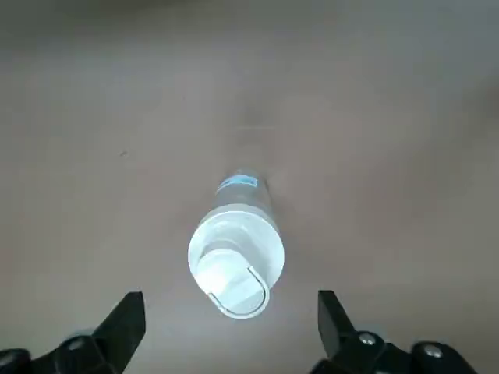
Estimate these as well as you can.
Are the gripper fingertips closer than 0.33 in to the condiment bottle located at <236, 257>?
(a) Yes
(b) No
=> b
